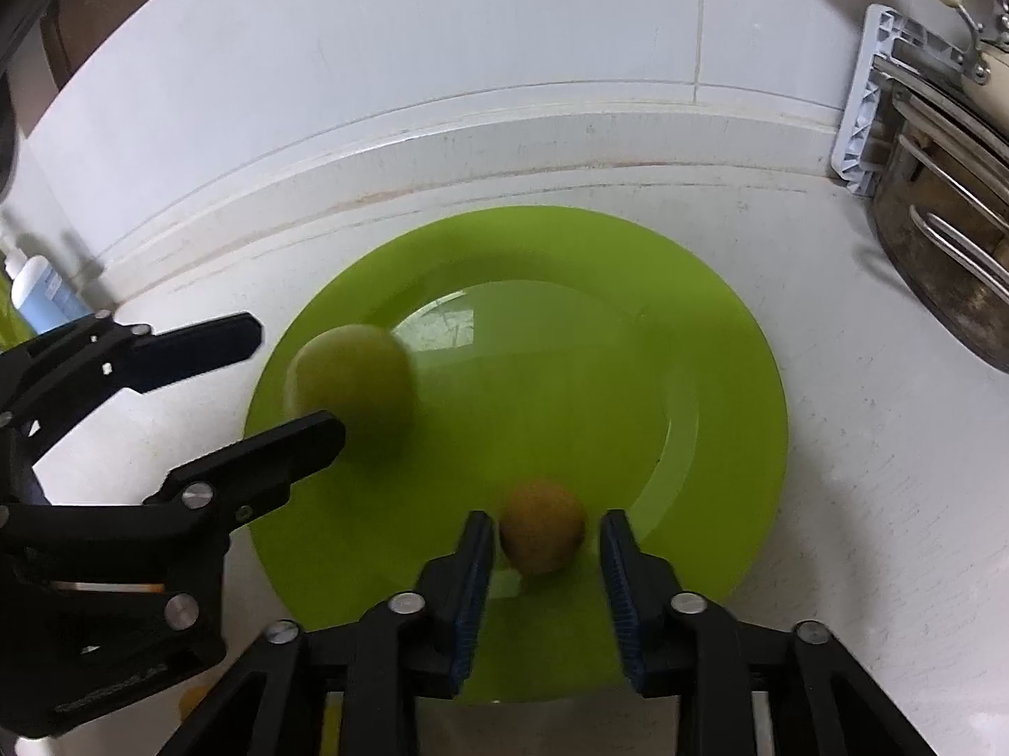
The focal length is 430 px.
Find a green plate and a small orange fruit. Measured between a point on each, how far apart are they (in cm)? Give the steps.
Green plate: pixel (714, 374), depth ≈ 15.4 cm
Small orange fruit: pixel (542, 525), depth ≈ 11.7 cm
Difference across the image ≈ 7.9 cm
Depth difference = 15.4 - 11.7 = 3.7 cm
Distance = √(difference across the image² + depth difference²) = √(7.9² + 3.7²) = 8.7 cm
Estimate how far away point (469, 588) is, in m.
0.085
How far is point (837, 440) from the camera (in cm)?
15.1
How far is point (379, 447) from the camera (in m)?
0.155
